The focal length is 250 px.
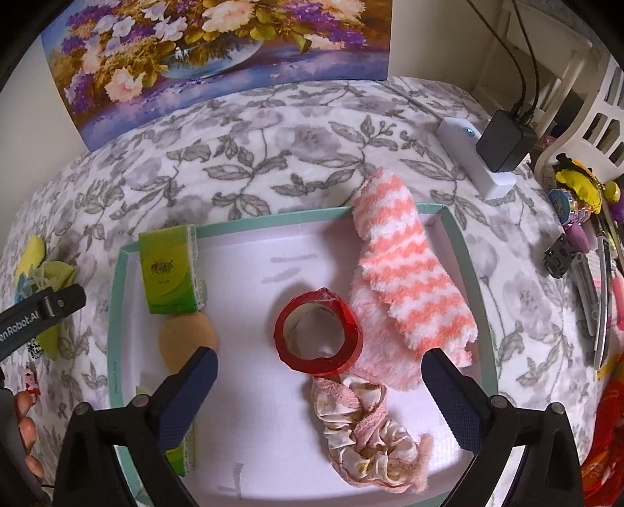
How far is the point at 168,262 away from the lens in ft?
0.506

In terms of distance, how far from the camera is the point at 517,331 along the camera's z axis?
16.0cm

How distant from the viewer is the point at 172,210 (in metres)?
0.227

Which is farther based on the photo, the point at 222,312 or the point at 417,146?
the point at 417,146

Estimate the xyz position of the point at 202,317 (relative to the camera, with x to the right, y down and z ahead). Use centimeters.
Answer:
(-8.1, 4.6, 16.5)

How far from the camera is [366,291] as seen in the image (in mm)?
145

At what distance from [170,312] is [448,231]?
9.07 inches

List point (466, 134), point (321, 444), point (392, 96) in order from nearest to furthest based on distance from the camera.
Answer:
point (321, 444), point (466, 134), point (392, 96)

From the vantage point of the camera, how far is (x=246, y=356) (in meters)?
0.162

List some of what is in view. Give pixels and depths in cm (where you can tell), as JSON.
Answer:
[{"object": "red tape roll", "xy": [317, 335], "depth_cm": 16.8}, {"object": "tan puff", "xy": [187, 335], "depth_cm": 15.5}, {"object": "white tray", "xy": [246, 328], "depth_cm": 17.1}, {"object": "black charger", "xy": [501, 147], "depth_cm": 17.9}, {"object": "pink scrunchie", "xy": [361, 431], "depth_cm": 11.4}, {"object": "floral painting", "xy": [217, 47]}]

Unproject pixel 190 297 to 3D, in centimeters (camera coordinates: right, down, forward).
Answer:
(-8.7, 3.0, 15.9)

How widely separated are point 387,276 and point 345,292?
0.041 metres

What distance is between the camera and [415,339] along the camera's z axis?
0.122 meters

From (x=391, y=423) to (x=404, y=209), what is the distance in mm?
136

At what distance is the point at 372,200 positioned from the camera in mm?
160

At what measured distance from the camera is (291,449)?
132 mm

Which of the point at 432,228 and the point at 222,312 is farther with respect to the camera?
the point at 432,228

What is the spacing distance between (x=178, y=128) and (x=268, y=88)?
0.505 feet
